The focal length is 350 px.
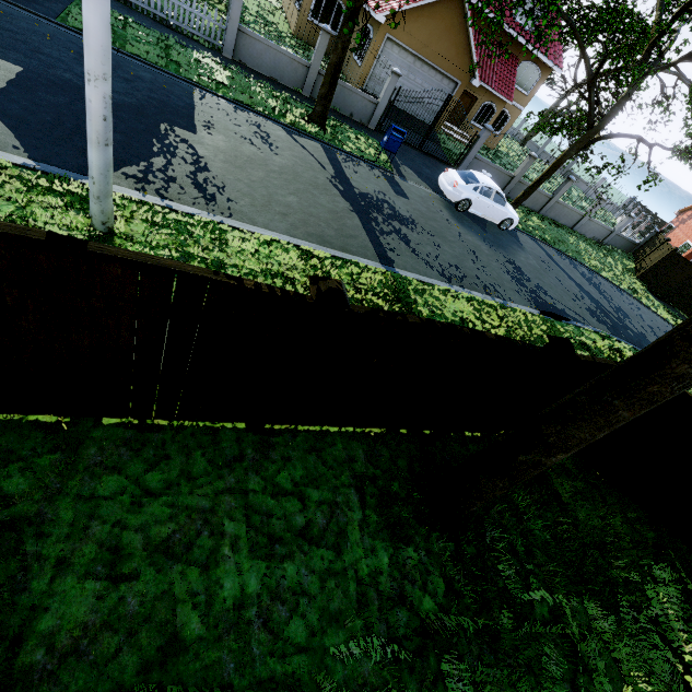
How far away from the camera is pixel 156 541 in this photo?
3483 mm

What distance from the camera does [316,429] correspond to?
198 inches

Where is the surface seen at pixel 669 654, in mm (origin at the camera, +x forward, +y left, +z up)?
(5351, -4939, -4699)

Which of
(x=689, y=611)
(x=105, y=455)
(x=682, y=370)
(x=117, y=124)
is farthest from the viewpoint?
(x=117, y=124)

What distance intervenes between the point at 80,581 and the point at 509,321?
434 inches

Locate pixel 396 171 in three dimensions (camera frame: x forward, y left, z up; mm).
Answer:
(15009, -2169, 7521)

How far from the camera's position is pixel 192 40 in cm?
1319

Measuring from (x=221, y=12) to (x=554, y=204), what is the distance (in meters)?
21.8

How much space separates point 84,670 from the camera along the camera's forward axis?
277 cm

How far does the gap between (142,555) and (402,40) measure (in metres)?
23.5

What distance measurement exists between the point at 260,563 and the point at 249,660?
0.78 meters

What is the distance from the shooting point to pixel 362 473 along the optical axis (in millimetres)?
4965

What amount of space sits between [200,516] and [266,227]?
6294 mm

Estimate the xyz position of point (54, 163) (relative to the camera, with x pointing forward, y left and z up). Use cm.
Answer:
(633, 529, 331)

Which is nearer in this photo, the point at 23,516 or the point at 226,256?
the point at 23,516

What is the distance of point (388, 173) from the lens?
47.5 feet

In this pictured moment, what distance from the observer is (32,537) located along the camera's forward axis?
3095 mm

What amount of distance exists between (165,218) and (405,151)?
14226 mm

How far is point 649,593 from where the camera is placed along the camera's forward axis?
5979mm

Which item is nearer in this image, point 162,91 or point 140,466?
point 140,466

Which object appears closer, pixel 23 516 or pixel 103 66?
pixel 23 516

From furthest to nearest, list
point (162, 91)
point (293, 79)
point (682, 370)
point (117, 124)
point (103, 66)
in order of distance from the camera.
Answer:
point (293, 79), point (162, 91), point (117, 124), point (103, 66), point (682, 370)

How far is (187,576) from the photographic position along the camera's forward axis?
342 centimetres
